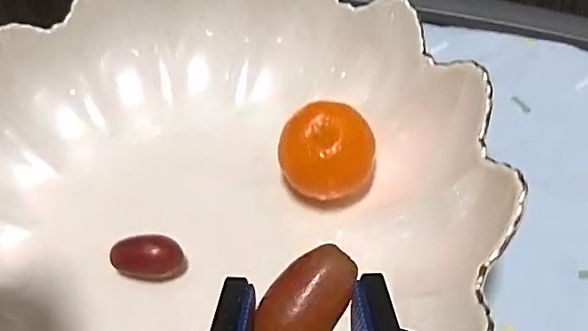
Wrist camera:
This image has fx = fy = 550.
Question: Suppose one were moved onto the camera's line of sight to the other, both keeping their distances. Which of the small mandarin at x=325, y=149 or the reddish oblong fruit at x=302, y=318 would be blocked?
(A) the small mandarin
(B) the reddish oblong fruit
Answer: (A)

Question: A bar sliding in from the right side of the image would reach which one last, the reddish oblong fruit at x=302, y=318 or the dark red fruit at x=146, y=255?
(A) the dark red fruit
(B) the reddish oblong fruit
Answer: (A)

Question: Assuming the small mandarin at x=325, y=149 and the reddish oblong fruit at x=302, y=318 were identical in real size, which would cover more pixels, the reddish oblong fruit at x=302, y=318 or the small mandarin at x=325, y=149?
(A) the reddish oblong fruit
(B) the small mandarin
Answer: (A)

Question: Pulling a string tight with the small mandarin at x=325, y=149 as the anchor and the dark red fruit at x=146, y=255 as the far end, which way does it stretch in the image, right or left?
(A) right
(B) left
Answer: (B)

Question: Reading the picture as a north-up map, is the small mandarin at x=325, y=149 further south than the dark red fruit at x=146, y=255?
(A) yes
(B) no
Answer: (B)

